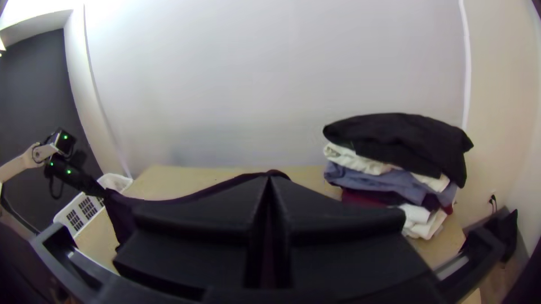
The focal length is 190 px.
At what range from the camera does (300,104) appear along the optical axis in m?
0.648

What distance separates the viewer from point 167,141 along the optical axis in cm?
86.4

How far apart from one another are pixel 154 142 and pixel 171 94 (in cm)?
32.2

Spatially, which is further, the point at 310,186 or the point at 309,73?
the point at 309,73

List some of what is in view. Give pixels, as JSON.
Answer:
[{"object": "shirt", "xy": [196, 195]}]

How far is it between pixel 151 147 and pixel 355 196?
998mm

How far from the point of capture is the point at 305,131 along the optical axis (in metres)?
0.680

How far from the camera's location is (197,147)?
2.722 feet

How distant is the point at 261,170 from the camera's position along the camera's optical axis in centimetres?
69.5

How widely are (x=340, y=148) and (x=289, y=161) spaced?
0.361m

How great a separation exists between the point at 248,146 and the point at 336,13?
581 millimetres

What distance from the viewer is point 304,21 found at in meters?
0.530

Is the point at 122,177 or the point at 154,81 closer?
the point at 154,81

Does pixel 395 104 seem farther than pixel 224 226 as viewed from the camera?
Yes

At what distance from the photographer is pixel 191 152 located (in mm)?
853

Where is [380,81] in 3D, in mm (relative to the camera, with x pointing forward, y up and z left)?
(547, 156, -359)

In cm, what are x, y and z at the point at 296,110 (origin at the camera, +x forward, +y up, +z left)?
(65.9, 6.3, -8.8)

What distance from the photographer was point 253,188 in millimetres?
74
